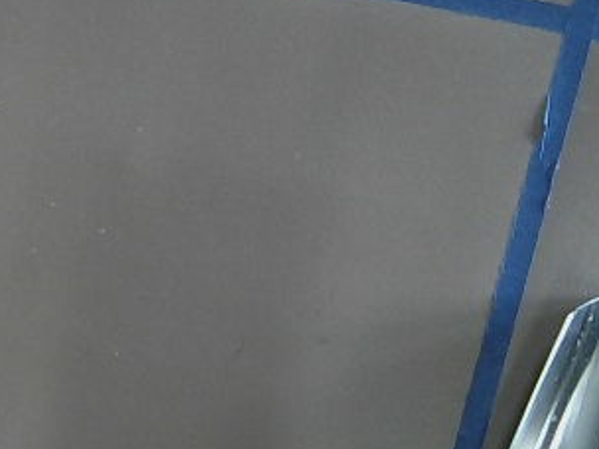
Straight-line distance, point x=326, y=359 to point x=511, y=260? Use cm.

7.8 centimetres

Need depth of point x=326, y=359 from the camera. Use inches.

13.9 inches

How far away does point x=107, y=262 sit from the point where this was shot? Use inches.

14.1 inches

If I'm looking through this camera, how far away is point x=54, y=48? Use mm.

363 millimetres

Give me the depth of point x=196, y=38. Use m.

0.361 metres

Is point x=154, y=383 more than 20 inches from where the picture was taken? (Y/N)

N

